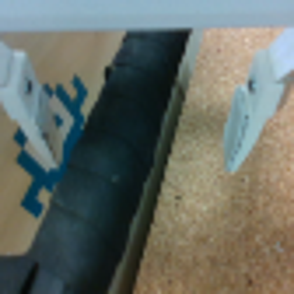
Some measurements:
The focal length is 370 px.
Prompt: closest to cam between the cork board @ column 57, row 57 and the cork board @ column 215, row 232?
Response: The cork board @ column 57, row 57

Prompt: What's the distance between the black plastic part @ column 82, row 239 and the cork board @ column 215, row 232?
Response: 173 millimeters

